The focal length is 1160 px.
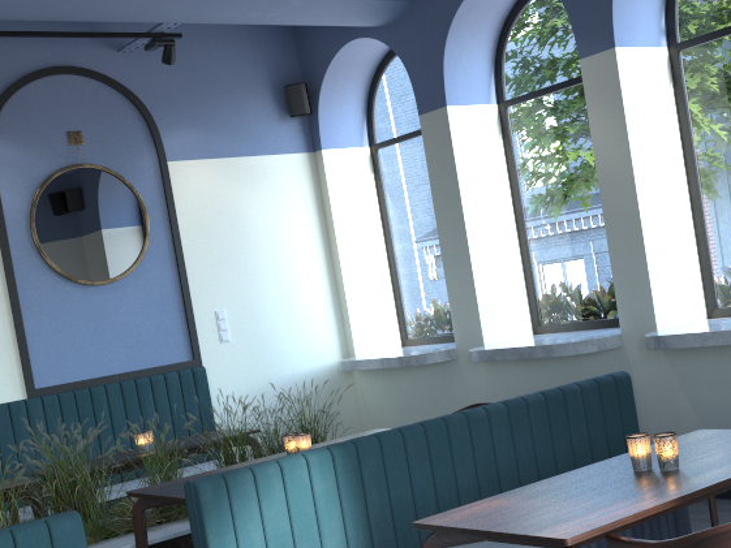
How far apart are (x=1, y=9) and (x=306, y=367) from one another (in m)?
3.65

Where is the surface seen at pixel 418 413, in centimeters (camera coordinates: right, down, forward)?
(41, 106, 875)

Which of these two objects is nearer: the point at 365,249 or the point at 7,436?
the point at 7,436

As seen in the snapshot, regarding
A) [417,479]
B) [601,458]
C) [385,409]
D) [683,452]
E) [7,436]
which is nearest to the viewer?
[683,452]

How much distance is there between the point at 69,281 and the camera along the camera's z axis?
8203 millimetres

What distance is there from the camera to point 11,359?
7.92 m

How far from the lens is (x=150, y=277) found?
8.55 meters

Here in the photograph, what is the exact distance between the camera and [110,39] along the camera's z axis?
8.58 meters

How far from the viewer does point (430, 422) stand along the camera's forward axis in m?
4.54

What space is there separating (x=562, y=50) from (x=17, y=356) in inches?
165

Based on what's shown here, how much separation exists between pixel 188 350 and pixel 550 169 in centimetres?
297

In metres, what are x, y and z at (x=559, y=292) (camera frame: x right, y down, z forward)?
(1.36, 0.13, 8.06)

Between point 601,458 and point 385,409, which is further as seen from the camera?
point 385,409

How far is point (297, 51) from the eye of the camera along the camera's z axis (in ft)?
31.1

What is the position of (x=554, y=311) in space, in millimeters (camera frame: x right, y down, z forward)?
(1339, 267, 8120)

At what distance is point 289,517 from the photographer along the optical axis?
4.13m

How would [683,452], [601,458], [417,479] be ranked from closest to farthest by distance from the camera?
1. [683,452]
2. [417,479]
3. [601,458]

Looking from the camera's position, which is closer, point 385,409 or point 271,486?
point 271,486

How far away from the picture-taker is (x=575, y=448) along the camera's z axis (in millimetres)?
4946

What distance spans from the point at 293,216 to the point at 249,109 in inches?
35.0

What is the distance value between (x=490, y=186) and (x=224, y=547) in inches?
186

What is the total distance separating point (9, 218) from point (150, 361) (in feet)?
4.53

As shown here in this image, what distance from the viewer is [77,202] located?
829cm
